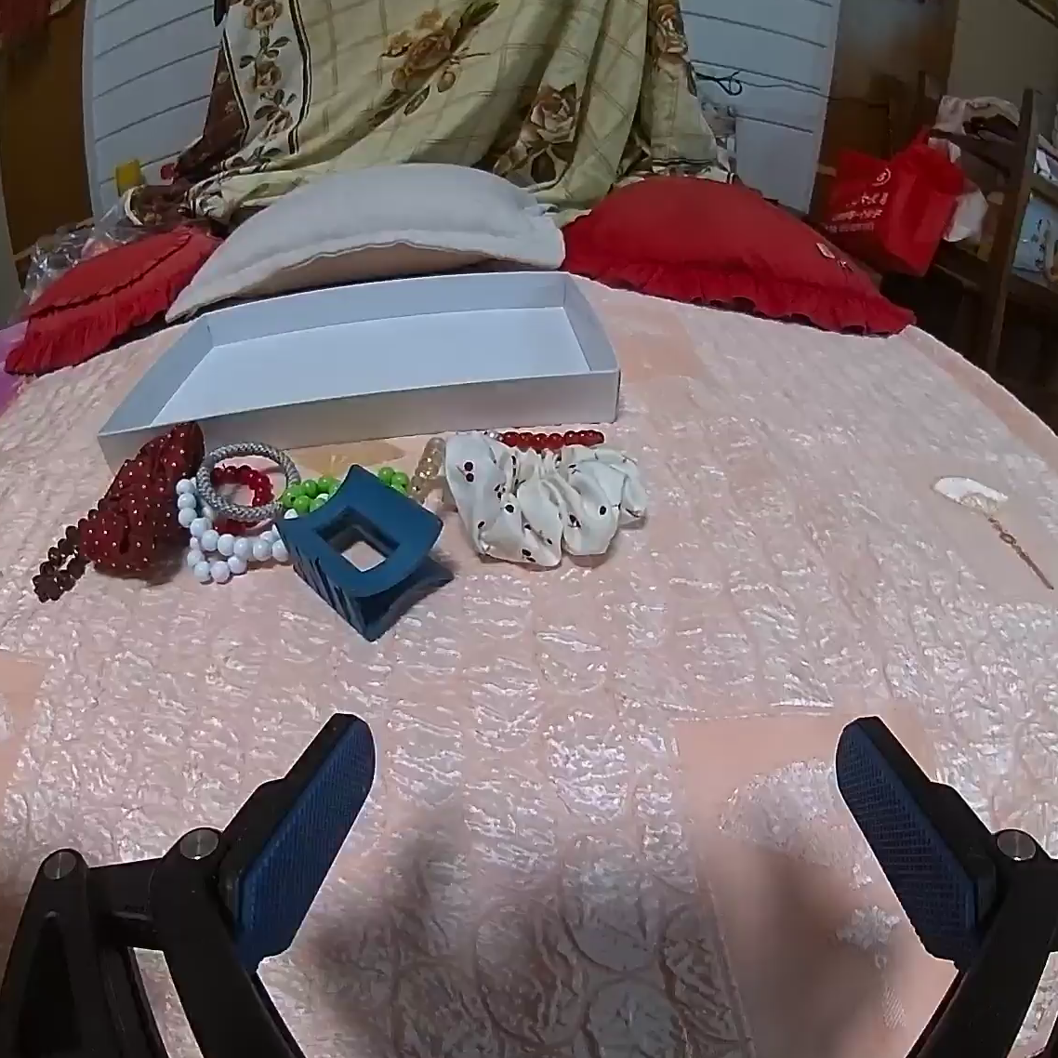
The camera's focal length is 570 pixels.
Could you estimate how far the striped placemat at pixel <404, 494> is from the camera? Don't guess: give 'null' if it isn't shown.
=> null
Give a pixel on a hairpin, and its distance along the optical axis in m. Don't guess: give 'null' if it isn't shown.
=> <995, 525>, 0.289 m
depth from camera for the shallow white box at pixel <367, 367>
Don't guess: give 'null' if it isn't shown.
=> Around 0.367 m.
Find the white dotted scrunchie. Give the pixel, then the depth in m. Don't guess: give 'null' if it isn't shown.
=> <544, 497>, 0.234 m
